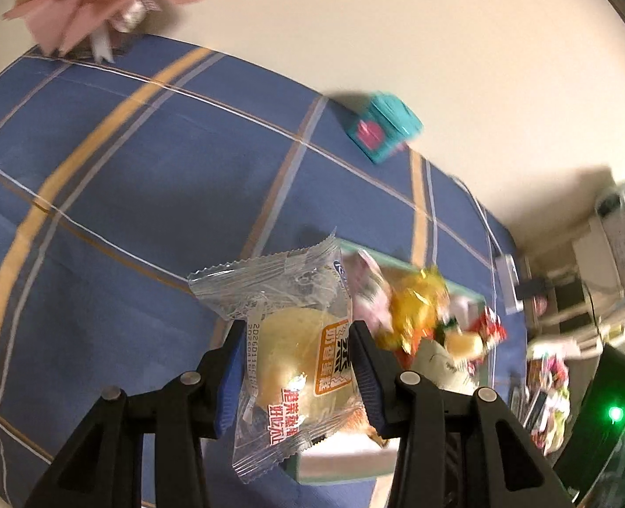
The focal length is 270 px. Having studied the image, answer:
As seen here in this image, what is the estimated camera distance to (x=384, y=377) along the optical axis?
78mm

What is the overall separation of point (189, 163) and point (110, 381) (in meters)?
0.224

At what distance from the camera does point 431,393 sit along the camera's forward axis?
67 millimetres

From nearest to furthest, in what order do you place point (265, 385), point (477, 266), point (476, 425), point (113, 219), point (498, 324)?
1. point (476, 425)
2. point (265, 385)
3. point (113, 219)
4. point (498, 324)
5. point (477, 266)

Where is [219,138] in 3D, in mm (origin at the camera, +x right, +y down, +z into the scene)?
(-107, -136, 283)

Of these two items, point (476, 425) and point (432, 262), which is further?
point (432, 262)

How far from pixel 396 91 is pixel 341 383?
459mm

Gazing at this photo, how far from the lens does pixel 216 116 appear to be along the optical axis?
0.965ft

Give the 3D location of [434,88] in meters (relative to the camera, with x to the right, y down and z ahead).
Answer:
(0.213, -0.282, 0.366)

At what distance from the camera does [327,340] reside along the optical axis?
106mm

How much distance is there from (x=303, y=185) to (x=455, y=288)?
249 mm

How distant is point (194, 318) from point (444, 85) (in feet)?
1.624

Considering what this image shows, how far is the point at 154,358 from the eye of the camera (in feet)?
0.581

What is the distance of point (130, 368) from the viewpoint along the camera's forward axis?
164mm

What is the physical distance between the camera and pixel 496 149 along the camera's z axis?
1.389 feet

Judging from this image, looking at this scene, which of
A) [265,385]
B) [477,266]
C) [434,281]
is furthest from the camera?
[477,266]

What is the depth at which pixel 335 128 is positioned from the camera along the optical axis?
0.387 metres

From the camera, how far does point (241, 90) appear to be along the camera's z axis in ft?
1.095

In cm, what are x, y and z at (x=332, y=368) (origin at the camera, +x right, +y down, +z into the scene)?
(0.8, 4.7, 10.4)

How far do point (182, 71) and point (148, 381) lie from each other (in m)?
0.406

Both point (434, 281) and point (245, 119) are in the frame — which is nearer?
point (434, 281)

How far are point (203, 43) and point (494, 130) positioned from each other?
1.832ft

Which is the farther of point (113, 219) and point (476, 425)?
point (113, 219)
